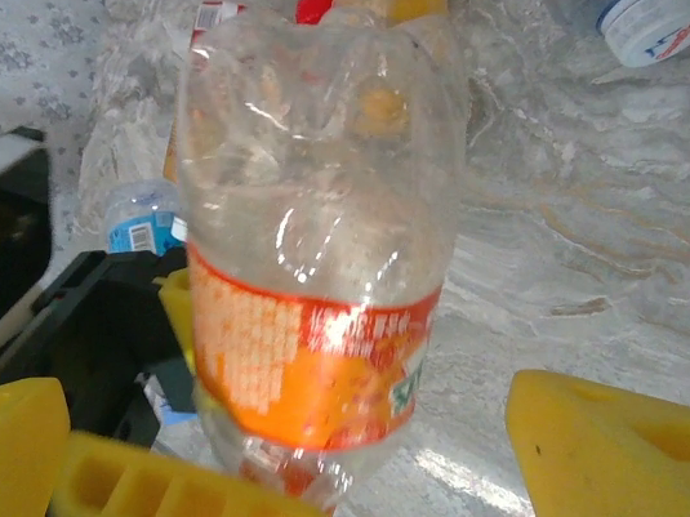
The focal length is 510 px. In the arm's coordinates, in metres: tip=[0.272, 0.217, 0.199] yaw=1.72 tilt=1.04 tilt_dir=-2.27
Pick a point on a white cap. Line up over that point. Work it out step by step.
White cap: at (648, 27)
Where the gripper would land: (324, 394)
Error right in the picture: about 0.044 m
Error up in the picture: about 0.116 m
Picture right, in the arm's axes = (cos(yaw), sin(yaw)) = (cos(1.72), sin(1.72)) = (-0.149, 0.989)
Picture up, in the arm's axes = (-sin(yaw), cos(yaw)) = (-0.989, -0.149)
Move = error right * picture right + error up * picture up = 0.044 * (-0.149, 0.989) + 0.116 * (-0.989, -0.149) = (-0.121, 0.026) m
Target = tip + move = (0.272, 0.217) + (-0.121, 0.026) = (0.151, 0.243) m
Length of the move = sqrt((-0.121)^2 + 0.026^2) = 0.124 m
Lined up already (within 0.02 m)? 0.124 >= 0.02, so no
